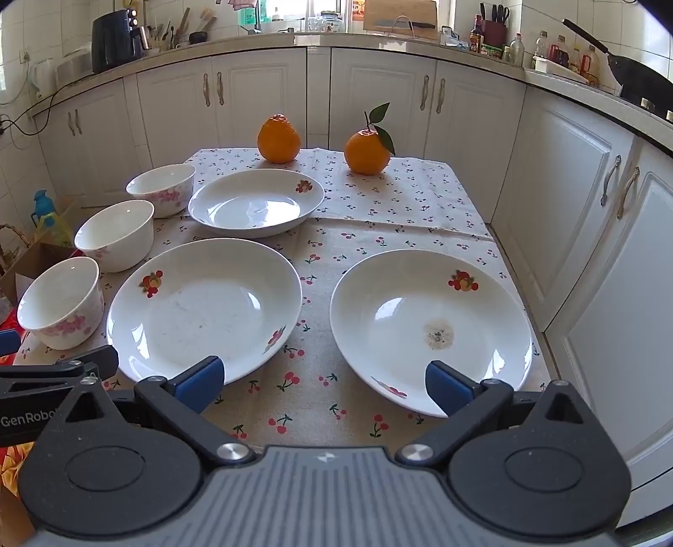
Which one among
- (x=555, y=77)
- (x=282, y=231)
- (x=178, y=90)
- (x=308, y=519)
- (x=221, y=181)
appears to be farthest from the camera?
(x=178, y=90)

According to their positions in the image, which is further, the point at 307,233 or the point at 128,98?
the point at 128,98

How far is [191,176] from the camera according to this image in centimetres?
39.5

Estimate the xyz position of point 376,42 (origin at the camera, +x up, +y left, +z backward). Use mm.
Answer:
(834, -171, -809)

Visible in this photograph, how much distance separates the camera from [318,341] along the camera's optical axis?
0.873 feet

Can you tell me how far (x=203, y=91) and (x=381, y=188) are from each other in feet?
3.247

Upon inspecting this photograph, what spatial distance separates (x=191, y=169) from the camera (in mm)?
426

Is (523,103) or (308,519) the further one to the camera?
(523,103)

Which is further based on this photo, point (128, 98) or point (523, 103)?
point (128, 98)

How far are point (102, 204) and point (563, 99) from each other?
2157 mm

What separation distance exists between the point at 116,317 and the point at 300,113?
1.082 meters

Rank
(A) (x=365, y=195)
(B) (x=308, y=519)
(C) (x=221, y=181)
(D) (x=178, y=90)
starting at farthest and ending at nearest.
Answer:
1. (D) (x=178, y=90)
2. (A) (x=365, y=195)
3. (C) (x=221, y=181)
4. (B) (x=308, y=519)

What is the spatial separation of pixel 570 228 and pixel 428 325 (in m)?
0.773

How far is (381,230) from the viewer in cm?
40.0

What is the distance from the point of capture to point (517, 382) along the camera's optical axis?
0.660 feet

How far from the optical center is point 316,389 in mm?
232

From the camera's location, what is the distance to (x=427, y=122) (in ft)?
3.365

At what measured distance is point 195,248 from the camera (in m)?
0.313

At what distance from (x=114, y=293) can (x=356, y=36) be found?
3.446 feet

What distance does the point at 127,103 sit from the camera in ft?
3.315

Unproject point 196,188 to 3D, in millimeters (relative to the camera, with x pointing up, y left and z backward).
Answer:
(171, 220, -484)

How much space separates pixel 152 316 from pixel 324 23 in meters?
1.479

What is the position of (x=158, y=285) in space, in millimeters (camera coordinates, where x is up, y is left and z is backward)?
(4, 173, -291)
